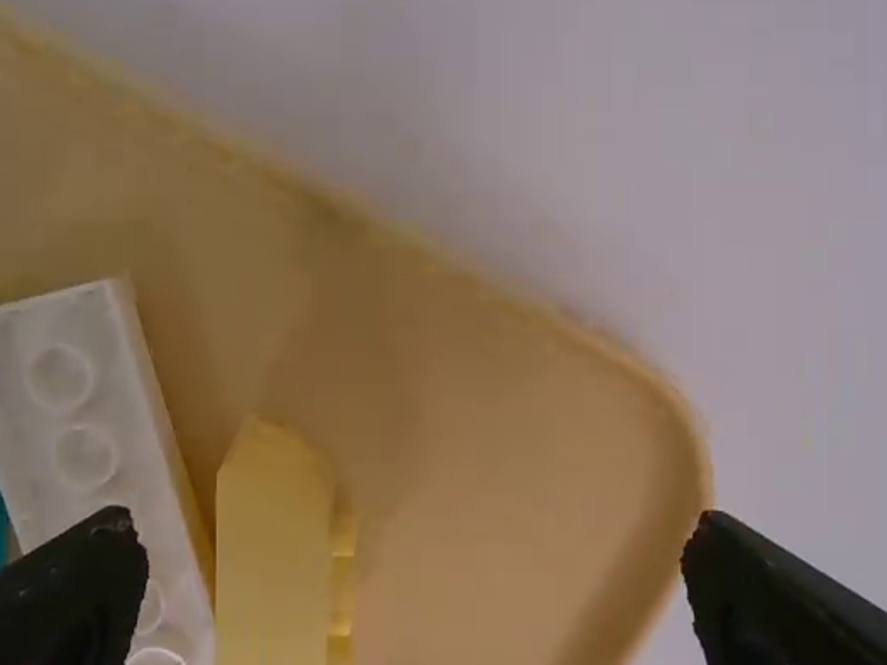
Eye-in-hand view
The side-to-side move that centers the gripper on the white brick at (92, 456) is 6.1 cm left.
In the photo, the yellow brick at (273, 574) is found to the left of the gripper.
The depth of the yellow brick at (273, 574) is 11.3 cm.
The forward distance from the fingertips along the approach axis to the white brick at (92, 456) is 3.1 cm.
